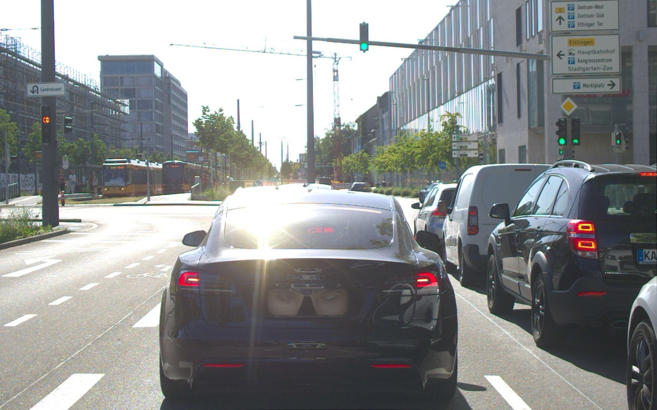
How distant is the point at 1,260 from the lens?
833 inches

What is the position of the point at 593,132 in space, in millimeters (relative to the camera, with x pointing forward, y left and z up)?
(74529, -16972, 4359)

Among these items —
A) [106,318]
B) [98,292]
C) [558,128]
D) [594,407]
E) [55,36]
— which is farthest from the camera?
[558,128]

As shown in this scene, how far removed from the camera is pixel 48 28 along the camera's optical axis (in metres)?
34.6

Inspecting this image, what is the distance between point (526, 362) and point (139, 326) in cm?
422

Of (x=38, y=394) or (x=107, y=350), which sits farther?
(x=107, y=350)

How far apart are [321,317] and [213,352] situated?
685mm

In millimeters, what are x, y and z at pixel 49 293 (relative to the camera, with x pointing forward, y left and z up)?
(15452, 3643, -1210)

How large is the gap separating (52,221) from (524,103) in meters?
53.0

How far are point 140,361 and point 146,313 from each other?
3504 millimetres

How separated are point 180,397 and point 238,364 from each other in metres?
0.92

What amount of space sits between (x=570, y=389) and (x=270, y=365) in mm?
2807

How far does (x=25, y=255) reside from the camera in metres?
22.8

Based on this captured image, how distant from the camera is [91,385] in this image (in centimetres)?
873

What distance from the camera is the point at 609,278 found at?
32.0 feet

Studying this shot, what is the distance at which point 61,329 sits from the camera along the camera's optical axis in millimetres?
11865

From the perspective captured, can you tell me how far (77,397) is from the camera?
8239 millimetres

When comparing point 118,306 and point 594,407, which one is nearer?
point 594,407

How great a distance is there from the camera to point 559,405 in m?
8.12

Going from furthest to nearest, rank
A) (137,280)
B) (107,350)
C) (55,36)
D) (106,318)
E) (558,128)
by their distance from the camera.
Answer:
(558,128), (55,36), (137,280), (106,318), (107,350)

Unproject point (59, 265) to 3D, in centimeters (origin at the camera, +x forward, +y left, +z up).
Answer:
(2033, 462, -112)

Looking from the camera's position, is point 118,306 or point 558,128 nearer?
point 118,306

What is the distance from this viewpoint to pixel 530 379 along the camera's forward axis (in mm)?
9074
